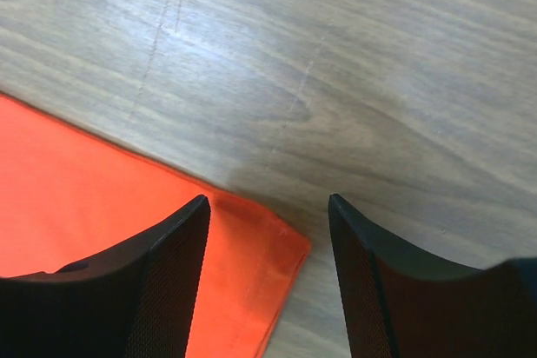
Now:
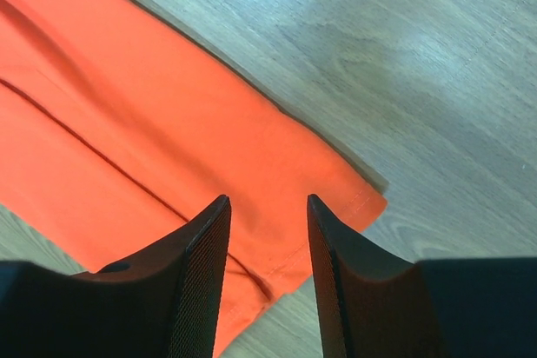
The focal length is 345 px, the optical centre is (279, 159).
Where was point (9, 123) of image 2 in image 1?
out of view
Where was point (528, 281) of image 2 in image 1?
on the gripper
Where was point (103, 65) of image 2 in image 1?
out of view
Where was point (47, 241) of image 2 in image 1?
out of view
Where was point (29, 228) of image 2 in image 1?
out of view
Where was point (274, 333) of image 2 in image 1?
out of view
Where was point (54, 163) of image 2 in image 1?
out of view
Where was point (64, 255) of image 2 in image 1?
out of view
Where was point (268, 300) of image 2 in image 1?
out of view
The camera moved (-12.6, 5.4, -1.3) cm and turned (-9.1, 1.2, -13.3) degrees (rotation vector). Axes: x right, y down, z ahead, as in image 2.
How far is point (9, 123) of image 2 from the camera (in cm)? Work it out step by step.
Match in image 1: out of view, so can't triangulate
Estimated depth ≈ 27.2 cm
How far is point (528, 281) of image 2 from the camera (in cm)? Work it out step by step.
Match in image 1: it moves with the camera, so can't triangulate
Estimated depth ≈ 3.2 cm
